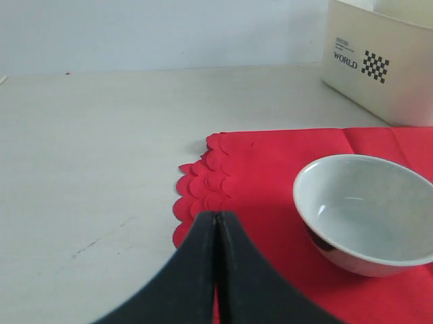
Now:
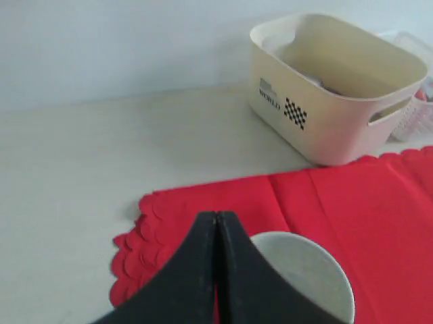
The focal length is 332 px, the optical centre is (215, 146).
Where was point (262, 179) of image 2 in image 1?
[335, 131]
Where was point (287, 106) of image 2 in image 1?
[365, 60]
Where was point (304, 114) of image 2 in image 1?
[385, 63]
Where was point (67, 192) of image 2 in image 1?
[139, 130]
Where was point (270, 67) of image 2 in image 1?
[349, 22]
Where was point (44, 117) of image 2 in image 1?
[122, 79]
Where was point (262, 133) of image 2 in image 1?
[335, 99]
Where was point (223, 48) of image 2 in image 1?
[296, 22]
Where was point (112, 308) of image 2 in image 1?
[175, 218]
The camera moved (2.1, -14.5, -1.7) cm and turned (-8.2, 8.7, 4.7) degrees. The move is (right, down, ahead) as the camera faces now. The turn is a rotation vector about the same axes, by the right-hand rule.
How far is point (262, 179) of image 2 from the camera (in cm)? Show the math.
Same point in image 1: (335, 131)
Lens distortion: small
Corrected for the turn = (335, 131) rotated by (8.2, -8.7, -4.7) degrees = (279, 77)
Shift in y = 77 - 179 = -102 px
Pixels from centre = 77 - 146 = -69 px
Depth = (focal length × move down - pixels from centre × move ahead) / shift = (332 × (-14.5) - (-69) × (-1.7)) / (-102) = (-4814 - 117.3) / (-102) = -4931.3 / (-102) = 48.3 cm
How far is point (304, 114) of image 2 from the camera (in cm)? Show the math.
Same point in image 1: (385, 63)
Lens distortion: small
Corrected for the turn = (385, 63) rotated by (8.2, -8.7, -4.7) degrees = (323, 6)
Shift in y = 6 - 114 = -108 px
Pixels from centre = 6 - 146 = -140 px
Depth = (focal length × move down - pixels from centre × move ahead) / shift = (332 × (-14.5) - (-140) × (-1.7)) / (-108) = (-4814 - 238) / (-108) = -5052 / (-108) = 46.8 cm
